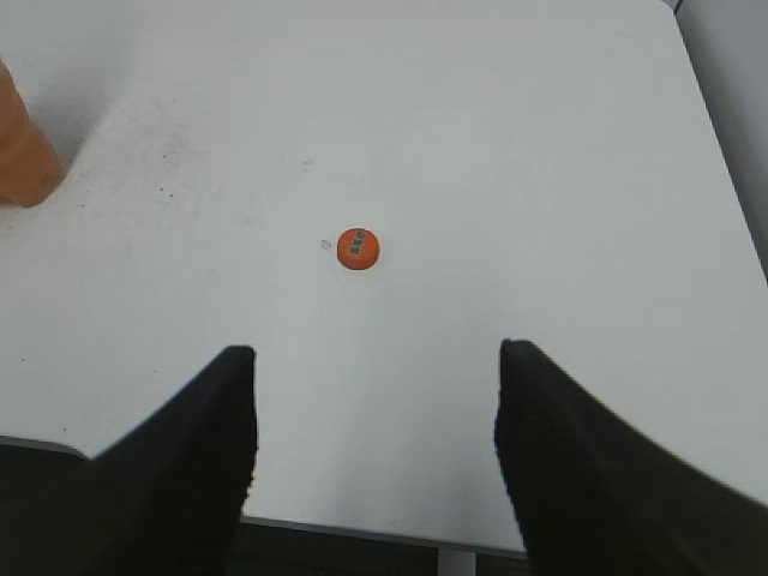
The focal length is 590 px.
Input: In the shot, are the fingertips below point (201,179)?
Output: Yes
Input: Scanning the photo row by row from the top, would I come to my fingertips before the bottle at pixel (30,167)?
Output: No
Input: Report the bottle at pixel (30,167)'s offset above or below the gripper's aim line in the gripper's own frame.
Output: 3.3 centimeters down
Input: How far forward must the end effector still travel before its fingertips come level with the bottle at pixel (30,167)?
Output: Approx. 30.3 centimeters
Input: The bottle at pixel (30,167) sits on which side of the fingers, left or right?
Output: Left
